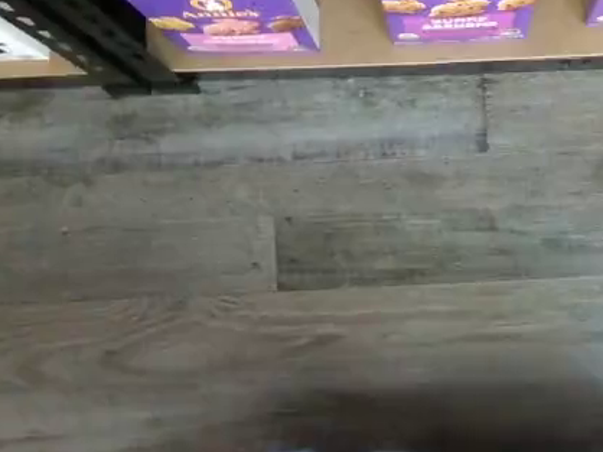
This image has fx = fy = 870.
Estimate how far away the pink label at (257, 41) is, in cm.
85.4
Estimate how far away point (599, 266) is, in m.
0.94
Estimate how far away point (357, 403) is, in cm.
95.0
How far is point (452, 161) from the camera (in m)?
0.96
